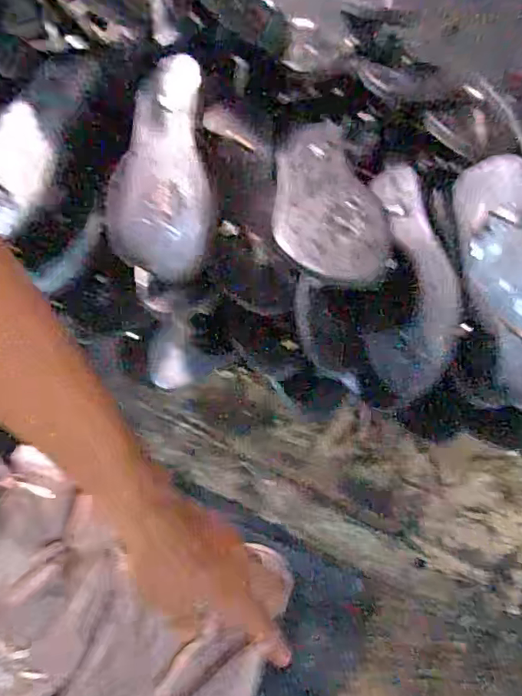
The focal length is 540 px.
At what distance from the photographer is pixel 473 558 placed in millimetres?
546

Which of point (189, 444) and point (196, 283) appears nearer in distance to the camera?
point (196, 283)

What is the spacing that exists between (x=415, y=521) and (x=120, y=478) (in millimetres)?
319

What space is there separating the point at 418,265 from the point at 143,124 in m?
0.29

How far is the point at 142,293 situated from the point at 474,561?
0.43 meters

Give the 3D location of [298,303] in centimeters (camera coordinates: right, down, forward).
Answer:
(3.6, -4.2, 51.9)

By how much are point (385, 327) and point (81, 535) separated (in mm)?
376

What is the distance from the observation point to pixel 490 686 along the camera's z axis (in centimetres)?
51.7

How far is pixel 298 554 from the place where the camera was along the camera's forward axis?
0.56 meters

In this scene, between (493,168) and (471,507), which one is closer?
(493,168)

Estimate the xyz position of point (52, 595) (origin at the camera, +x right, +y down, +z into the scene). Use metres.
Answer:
(-0.208, 0.247, 0.531)

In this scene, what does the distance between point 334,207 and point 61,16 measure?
0.40m

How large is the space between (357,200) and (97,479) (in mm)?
391

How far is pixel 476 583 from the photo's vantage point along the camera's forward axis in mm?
541

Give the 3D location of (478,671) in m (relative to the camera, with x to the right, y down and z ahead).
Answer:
(0.215, 0.319, 0.521)

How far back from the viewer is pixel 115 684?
0.50 metres

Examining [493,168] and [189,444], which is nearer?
[493,168]

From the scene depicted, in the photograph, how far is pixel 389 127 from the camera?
1.924 feet

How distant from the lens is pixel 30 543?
0.55 m

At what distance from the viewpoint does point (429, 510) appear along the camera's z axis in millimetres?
563

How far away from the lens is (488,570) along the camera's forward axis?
0.54 metres
